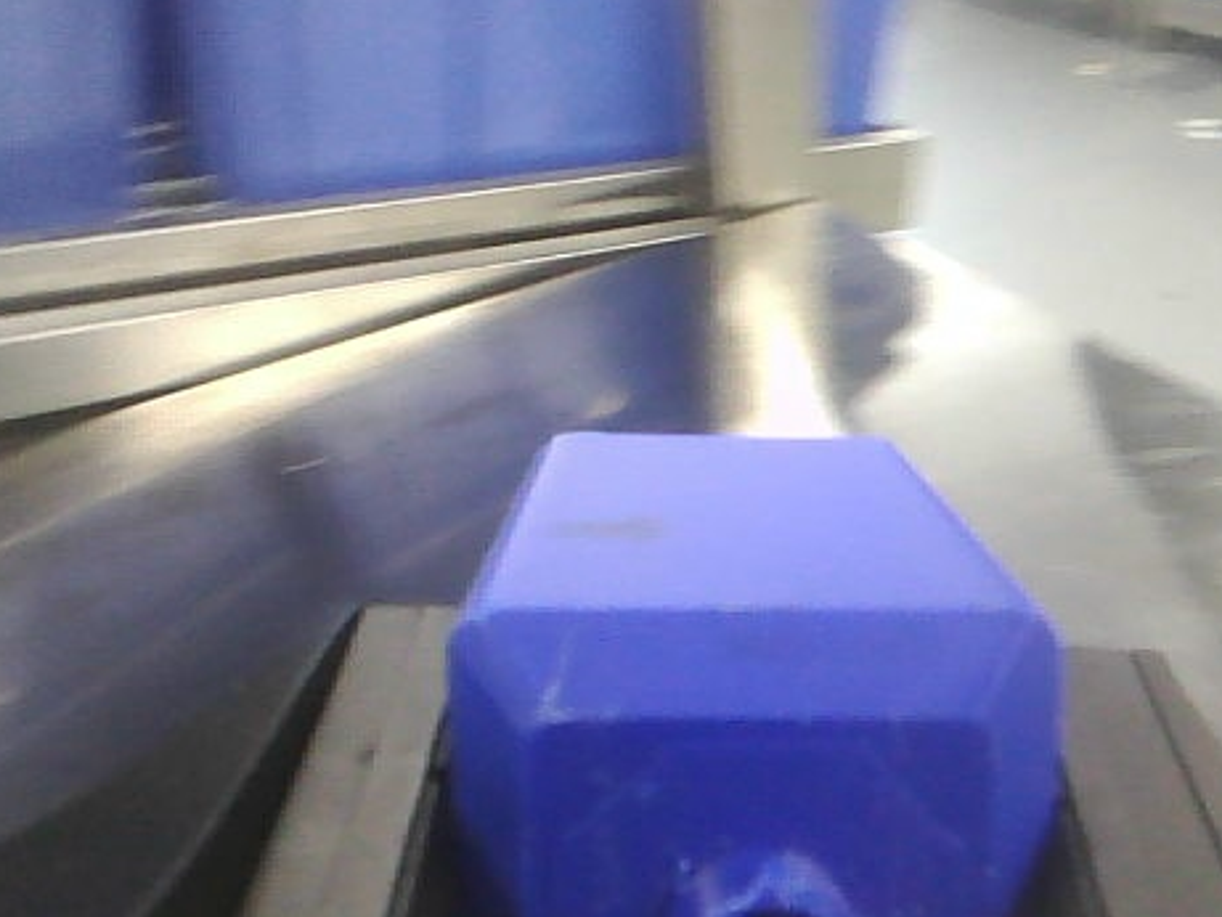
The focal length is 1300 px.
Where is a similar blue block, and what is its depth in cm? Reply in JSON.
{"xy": [756, 706], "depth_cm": 8.2}
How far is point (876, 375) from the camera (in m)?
0.63
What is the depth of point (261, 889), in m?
0.08
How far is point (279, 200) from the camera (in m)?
0.72
